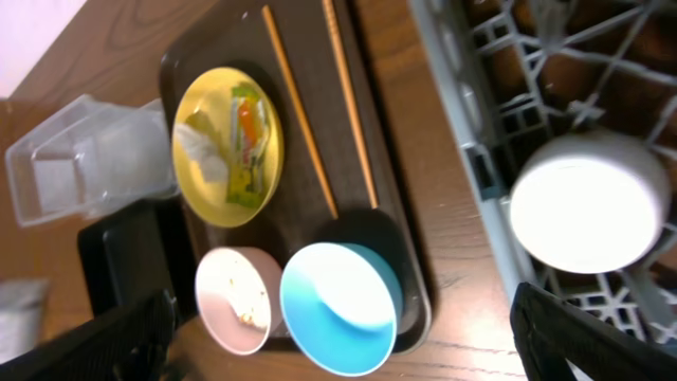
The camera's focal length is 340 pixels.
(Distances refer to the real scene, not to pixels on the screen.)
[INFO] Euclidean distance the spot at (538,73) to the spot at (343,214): 7.8 inches
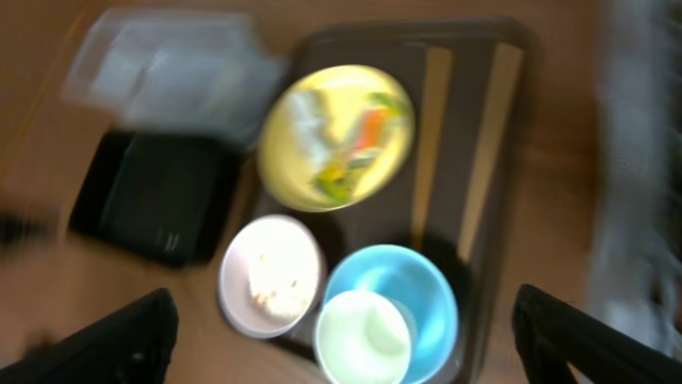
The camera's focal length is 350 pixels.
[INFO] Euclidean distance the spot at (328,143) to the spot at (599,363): 14.4 inches
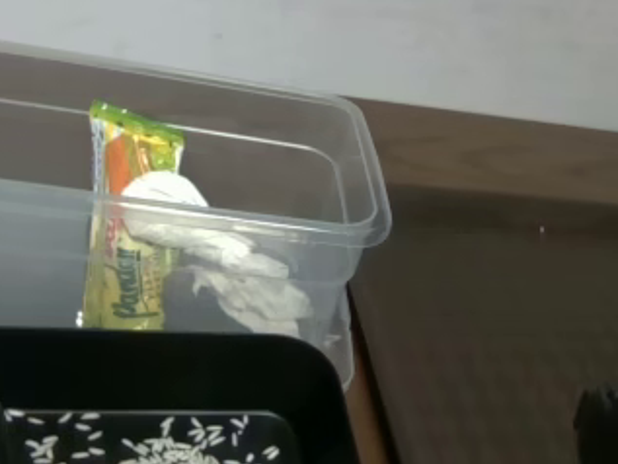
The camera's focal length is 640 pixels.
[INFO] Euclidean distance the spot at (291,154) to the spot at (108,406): 6.7 inches
